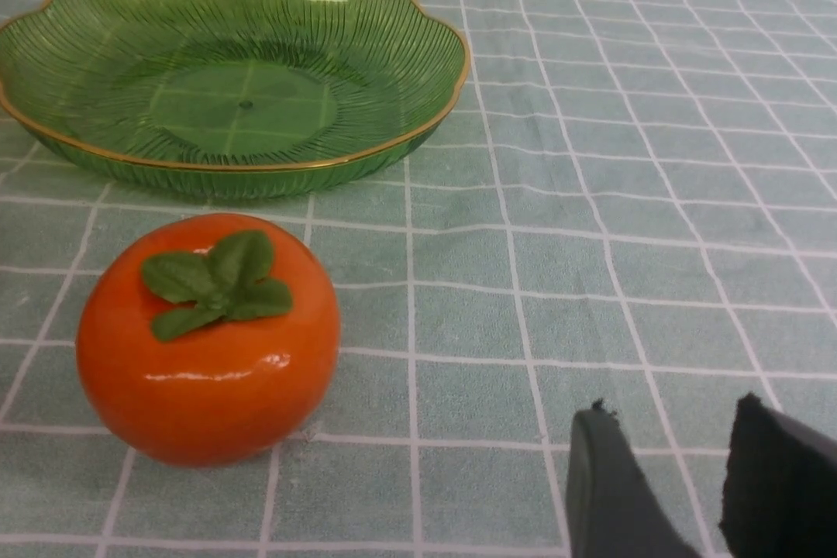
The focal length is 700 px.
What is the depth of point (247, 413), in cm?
20.3
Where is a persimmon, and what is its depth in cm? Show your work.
Location: (208, 341)
Edge pixels: (87, 396), (332, 284)
Size in the image = √((332 − 87)² + (396 − 284)²) = 269 px
Actual size ≈ 8.2 cm
Distance from the camera = focal length × actual size ÷ size in the image = 700 × 8.2 ÷ 269 = 21.3 cm
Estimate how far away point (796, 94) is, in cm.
46.2
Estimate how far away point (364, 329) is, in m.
0.288
